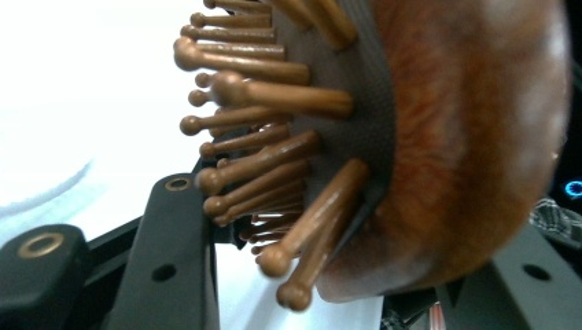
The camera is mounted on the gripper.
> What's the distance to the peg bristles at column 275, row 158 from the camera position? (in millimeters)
73 mm
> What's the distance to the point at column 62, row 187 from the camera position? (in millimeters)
204 mm
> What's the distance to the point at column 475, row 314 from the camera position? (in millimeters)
62 mm
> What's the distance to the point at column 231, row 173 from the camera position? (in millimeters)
71 mm
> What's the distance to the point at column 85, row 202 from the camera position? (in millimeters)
208 mm
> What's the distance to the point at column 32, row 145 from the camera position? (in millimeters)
209 mm
